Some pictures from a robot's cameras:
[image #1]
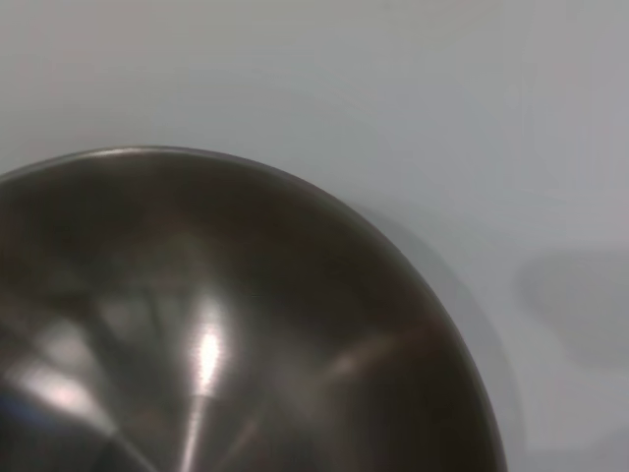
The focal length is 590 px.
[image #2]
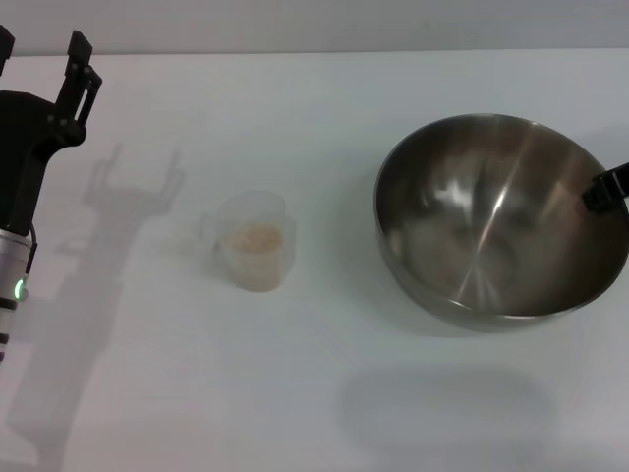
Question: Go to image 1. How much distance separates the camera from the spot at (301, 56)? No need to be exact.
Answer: Its depth is about 30 cm.

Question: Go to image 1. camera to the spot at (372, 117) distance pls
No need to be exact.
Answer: Approximately 29 cm.

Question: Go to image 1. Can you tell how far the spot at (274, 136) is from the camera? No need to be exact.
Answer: Around 28 cm.

